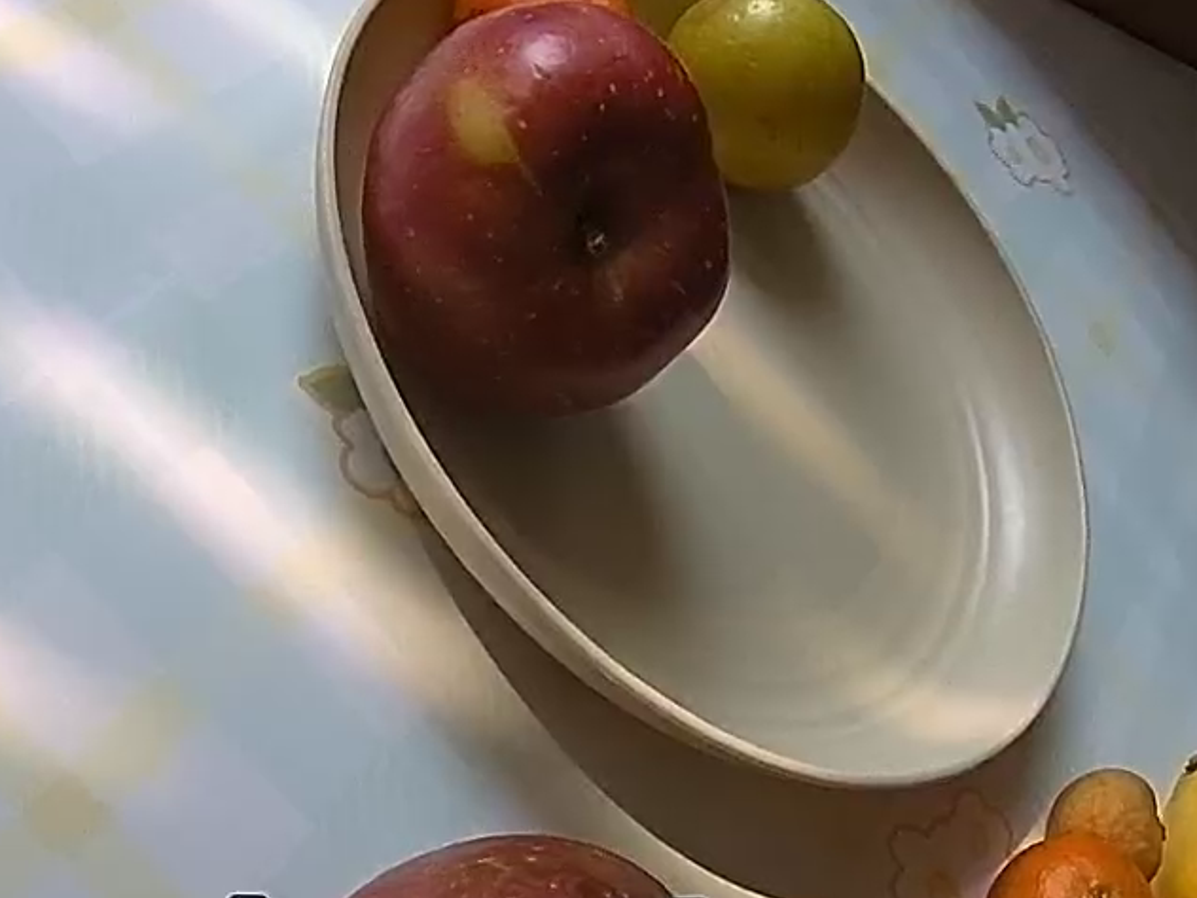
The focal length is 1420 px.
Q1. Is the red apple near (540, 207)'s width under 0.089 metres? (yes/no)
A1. Yes

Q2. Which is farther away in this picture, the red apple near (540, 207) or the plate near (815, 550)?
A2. The plate

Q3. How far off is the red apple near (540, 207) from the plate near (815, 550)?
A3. Around 0.112 metres

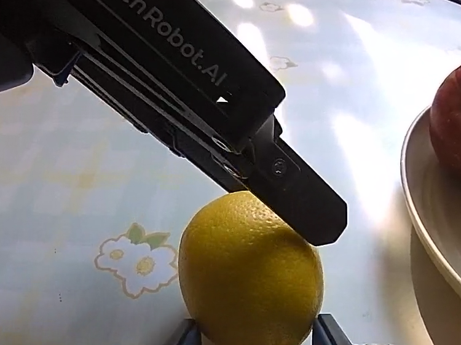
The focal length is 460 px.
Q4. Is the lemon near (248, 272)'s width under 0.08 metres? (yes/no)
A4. Yes

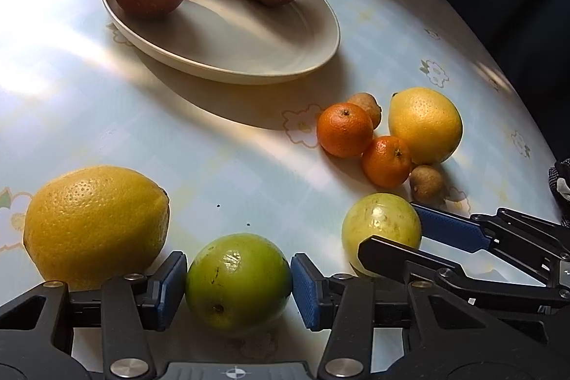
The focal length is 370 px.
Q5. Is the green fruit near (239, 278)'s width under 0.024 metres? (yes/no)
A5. No

